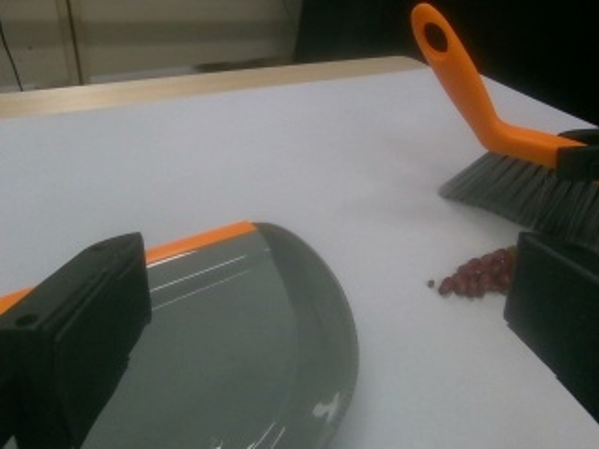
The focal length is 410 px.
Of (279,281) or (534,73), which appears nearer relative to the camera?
(279,281)

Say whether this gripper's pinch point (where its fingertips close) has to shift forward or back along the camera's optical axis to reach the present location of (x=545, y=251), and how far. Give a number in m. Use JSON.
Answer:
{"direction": "back", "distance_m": 0.032}

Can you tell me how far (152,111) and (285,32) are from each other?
4.896ft

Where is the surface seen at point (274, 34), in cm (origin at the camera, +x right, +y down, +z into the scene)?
(-10.6, -78.3, 166.6)

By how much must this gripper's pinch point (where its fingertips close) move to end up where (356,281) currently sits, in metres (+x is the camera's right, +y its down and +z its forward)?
(0.029, 0.028, 0.138)

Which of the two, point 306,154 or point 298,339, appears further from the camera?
point 306,154

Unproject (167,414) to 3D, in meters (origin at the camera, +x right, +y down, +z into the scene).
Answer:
(-0.056, 0.080, 0.169)

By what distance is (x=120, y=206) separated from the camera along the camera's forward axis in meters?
0.265

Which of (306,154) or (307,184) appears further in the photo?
(306,154)

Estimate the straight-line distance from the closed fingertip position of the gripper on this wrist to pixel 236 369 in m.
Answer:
0.105

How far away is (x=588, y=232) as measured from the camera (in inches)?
12.48

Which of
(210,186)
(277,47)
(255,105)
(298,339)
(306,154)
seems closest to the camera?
(298,339)

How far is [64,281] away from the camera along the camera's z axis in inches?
2.77

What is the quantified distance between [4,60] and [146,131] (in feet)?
3.628

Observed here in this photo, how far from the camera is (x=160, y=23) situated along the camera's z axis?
1380 millimetres

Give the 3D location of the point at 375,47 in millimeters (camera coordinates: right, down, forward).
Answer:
(254, -598, 1379)

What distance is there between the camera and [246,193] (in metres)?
0.300

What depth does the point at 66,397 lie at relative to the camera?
0.061m

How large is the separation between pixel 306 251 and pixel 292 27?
1.689 meters

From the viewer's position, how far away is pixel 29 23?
1.138 metres

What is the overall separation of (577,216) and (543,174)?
0.043 meters

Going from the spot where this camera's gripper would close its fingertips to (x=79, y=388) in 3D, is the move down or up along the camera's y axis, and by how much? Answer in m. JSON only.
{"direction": "down", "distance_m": 0.019}

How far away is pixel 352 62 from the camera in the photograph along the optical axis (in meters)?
0.648

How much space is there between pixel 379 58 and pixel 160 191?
0.524 meters

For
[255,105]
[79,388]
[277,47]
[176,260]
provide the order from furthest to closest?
1. [277,47]
2. [255,105]
3. [176,260]
4. [79,388]

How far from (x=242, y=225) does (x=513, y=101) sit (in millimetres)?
491

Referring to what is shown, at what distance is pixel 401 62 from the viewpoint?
2.270 ft
